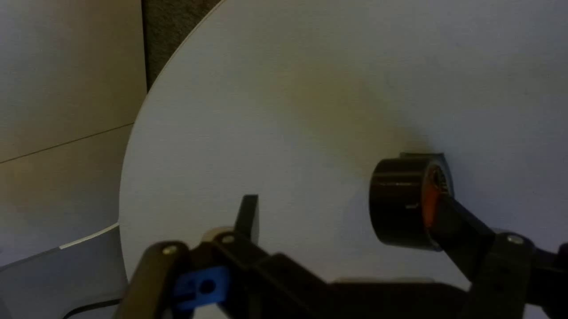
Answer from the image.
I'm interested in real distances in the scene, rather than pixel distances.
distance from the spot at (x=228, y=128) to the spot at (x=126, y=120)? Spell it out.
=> One hundred sixty-five centimetres
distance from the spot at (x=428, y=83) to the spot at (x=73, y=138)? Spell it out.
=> One hundred seventy-four centimetres
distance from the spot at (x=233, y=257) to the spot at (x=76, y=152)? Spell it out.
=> One hundred seventy-seven centimetres
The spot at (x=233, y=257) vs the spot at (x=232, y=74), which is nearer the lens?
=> The spot at (x=233, y=257)
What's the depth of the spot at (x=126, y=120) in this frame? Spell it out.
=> One hundred seventy-two centimetres
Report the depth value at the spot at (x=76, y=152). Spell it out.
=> One hundred fifty-seven centimetres
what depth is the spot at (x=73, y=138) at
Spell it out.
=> One hundred fifty-four centimetres
